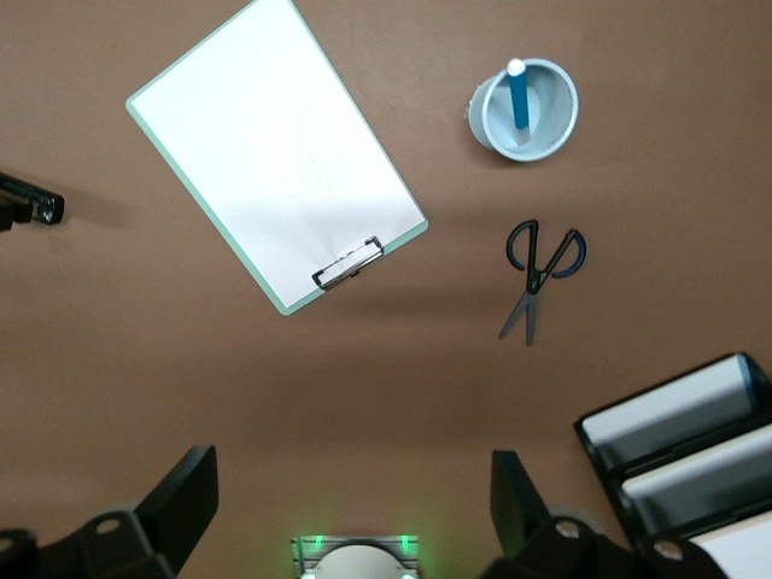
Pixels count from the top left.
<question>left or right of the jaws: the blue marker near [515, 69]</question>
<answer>right</answer>
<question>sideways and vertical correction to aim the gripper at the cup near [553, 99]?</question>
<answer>right 7.2 inches and up 8.6 inches</answer>
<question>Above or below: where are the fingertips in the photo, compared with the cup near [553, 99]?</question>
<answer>below</answer>
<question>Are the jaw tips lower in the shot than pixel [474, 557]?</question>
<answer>no</answer>
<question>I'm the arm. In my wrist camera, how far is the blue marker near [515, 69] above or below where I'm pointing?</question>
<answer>up 8.9 inches</answer>
